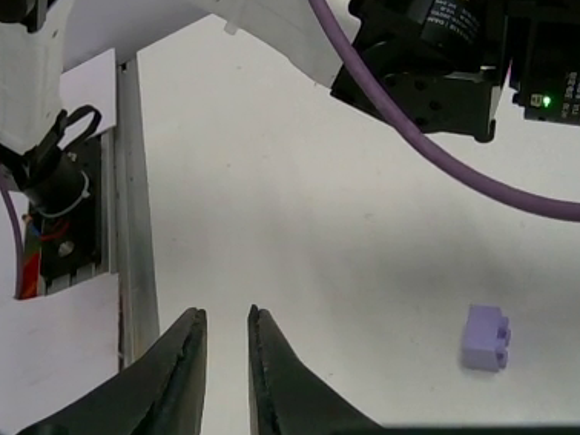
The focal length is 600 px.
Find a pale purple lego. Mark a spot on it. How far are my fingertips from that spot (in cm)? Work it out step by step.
Where the fingertips would meet: pixel (228, 320), depth ≈ 14.9 cm
Pale purple lego: pixel (487, 337), depth ≈ 37.5 cm
Ahead = object depth − fingertip depth = 37.5 − 14.9 = 22.6 cm
Right of the fingertips ≈ 15.2 cm
Down from the fingertips ≈ 3.6 cm
Total distance = √(ahead² + right² + down²) = √(22.6² + 15.2² + 3.6²) = 27.5 cm
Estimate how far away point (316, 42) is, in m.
0.30
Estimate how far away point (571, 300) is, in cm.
39.8
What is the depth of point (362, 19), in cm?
27.6
